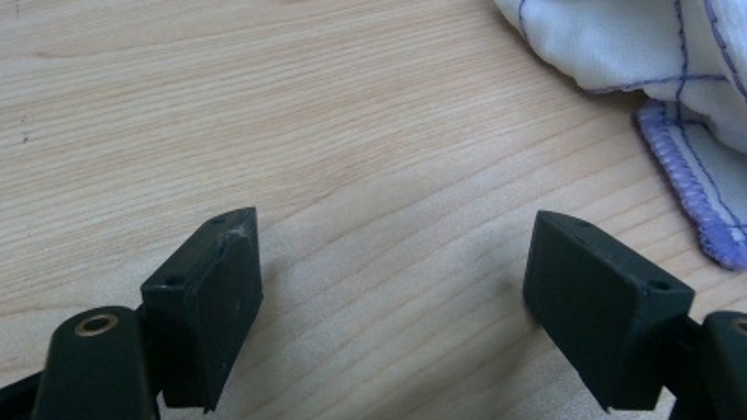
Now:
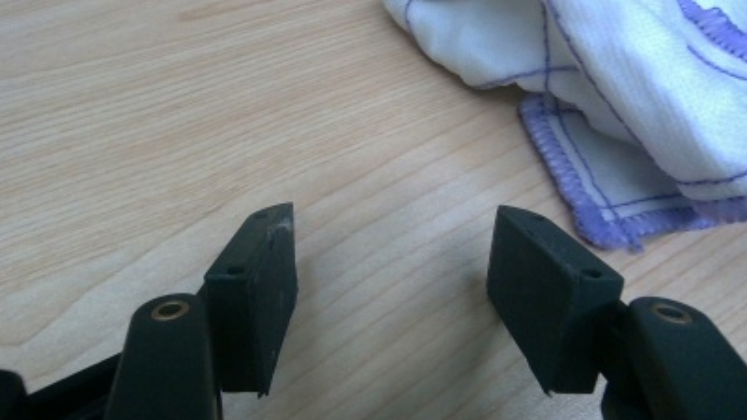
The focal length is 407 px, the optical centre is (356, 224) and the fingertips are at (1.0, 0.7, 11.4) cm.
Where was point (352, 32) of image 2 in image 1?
[456, 25]
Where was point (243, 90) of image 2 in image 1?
[349, 77]
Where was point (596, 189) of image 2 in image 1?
[723, 206]
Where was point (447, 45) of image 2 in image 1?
[565, 46]
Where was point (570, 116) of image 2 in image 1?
[693, 128]
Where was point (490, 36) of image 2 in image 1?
[616, 38]
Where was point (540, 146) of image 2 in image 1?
[661, 157]
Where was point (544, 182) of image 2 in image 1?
[663, 194]
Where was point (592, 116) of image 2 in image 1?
[728, 130]
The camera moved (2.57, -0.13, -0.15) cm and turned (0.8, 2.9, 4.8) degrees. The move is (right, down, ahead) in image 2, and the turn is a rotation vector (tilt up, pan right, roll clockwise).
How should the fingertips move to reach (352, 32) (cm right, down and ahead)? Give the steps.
In image 1: (456, 25)
Lens distortion: small
With the camera's turn undone = (456, 25) rotated by (-0.8, -2.9, -4.8) degrees = (417, 27)
Parallax in x = 417 − 352 = 65 px
Pixels from centre = 417 − 356 = 61 px
Depth = (focal length × move right − pixels from centre × move ahead) ÷ parallax = (407 × 2.57 − 61 × (-0.15)) ÷ 65 = (1045.99 − (-9.15)) ÷ 65 = 1055.14 ÷ 65 = 16.2 cm
Right of the camera = (x − centre x) × depth ÷ focal length = (352 − 356) × 16.2 ÷ 407 = -0.2 cm
Down from the camera = (y − centre y) × depth ÷ focal length = (32 − 224) × 16.2 ÷ 407 = -7.6 cm
From the fingertips = (right, down, depth) − fingertips = (-0.2, -7.6, 16.2) − (1.0, 0.7, 11.4) = (-1.2, -8.3, 4.8) cm
Would the fingertips close on that exact spot? no
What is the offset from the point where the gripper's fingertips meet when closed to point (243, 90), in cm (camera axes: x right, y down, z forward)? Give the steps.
In image 1: (349, 77)
Lens distortion: small
With the camera's turn undone = (349, 77) rotated by (-0.8, -2.9, -4.8) degrees = (316, 85)
Parallax in x = 316 − 243 = 73 px
Pixels from centre = 316 − 356 = -40 px
Depth = (focal length × move right − pixels from centre × move ahead) ÷ parallax = (407 × 2.57 − (-40) × (-0.15)) ÷ 73 = (1045.99 − 6) ÷ 73 = 1039.99 ÷ 73 = 14.2 cm
Right of the camera = (x − centre x) × depth ÷ focal length = (243 − 356) × 14.2 ÷ 407 = -3.9 cm
Down from the camera = (y − centre y) × depth ÷ focal length = (90 − 224) × 14.2 ÷ 407 = -4.7 cm
From the fingertips = (right, down, depth) − fingertips = (-3.9, -4.7, 14.2) − (1.0, 0.7, 11.4) = (-4.9, -5.4, 2.8) cm
Would the fingertips close on that exact spot? no
